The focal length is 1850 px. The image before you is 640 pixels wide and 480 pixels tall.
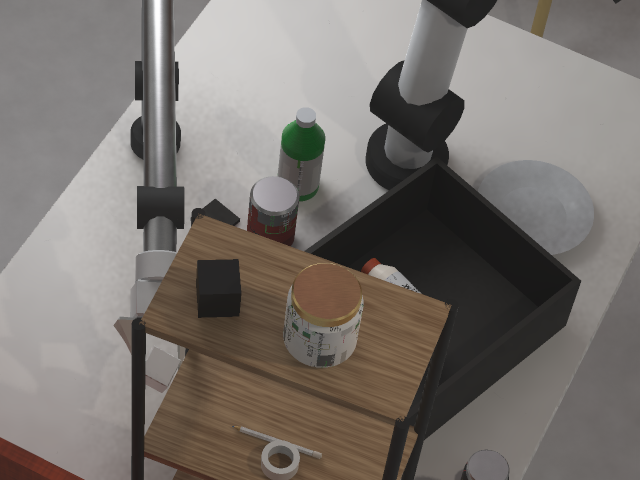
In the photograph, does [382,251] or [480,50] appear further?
[480,50]

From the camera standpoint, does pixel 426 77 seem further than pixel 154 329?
Yes

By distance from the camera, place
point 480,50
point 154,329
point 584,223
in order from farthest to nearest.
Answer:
point 480,50, point 584,223, point 154,329

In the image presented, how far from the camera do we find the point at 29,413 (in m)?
2.638

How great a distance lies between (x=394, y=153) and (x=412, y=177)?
112mm

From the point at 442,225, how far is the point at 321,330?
940mm

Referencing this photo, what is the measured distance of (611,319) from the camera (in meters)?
3.715

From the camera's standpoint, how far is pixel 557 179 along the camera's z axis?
295.2 cm

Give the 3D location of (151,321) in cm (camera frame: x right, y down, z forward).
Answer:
(-18.8, 9.1, 206.1)

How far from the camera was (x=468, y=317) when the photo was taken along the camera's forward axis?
2795mm

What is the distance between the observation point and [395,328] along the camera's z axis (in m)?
2.083

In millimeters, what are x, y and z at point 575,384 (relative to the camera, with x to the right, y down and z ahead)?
(500, 283, 3617)

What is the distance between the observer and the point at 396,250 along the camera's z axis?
9.374ft

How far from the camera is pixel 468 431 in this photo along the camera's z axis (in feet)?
8.798

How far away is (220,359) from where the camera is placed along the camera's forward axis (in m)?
2.051

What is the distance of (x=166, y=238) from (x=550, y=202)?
69.3 centimetres

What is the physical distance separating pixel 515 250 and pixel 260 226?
385 millimetres
